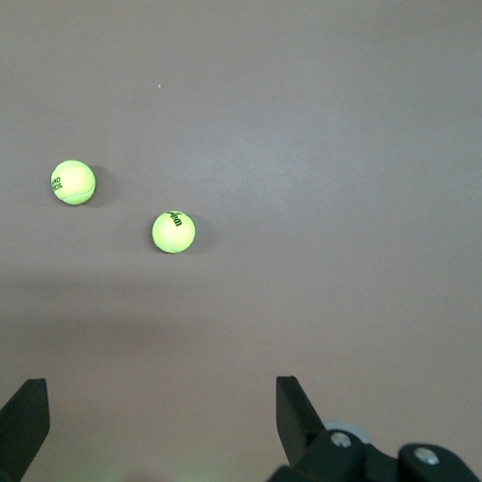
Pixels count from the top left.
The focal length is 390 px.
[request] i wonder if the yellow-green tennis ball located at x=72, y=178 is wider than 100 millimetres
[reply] no
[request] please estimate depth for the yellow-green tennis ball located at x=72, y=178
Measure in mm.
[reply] The yellow-green tennis ball located at x=72, y=178 sits about 591 millimetres away.
